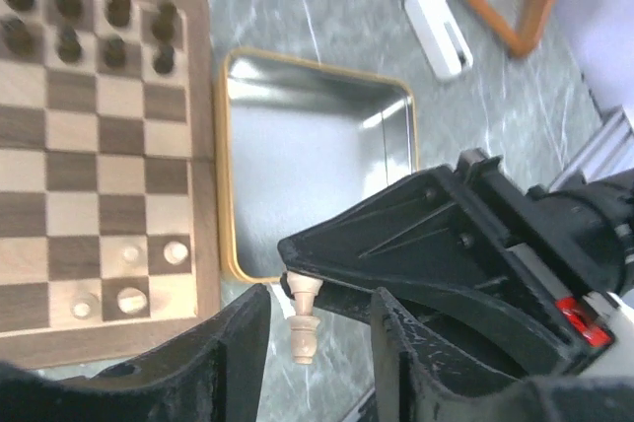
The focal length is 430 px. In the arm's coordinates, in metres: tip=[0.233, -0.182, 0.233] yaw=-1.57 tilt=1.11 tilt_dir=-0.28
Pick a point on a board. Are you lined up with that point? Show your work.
Board: pixel (66, 172)
Where the gripper would land, going straight down: (200, 294)
Error right in the picture ≈ -0.094 m
Error up in the picture ≈ 0.081 m
Picture right, in the arm's axes = (cos(yaw), sin(yaw)) = (cos(-1.57), sin(-1.57)) = (0.001, -1.000)
Picture up, in the arm's axes = (-sin(yaw), cos(yaw)) = (1.000, 0.001)
Move = error right * picture right + error up * picture up = -0.094 * (0.001, -1.000) + 0.081 * (1.000, 0.001) = (0.081, 0.094) m
Target = tip + move = (0.233, -0.182) + (0.081, 0.094) = (0.314, -0.088) m
Length of the move = sqrt(0.081^2 + 0.094^2) = 0.124 m
Lined up (within 0.02 m)? 0.124 >= 0.02, so no
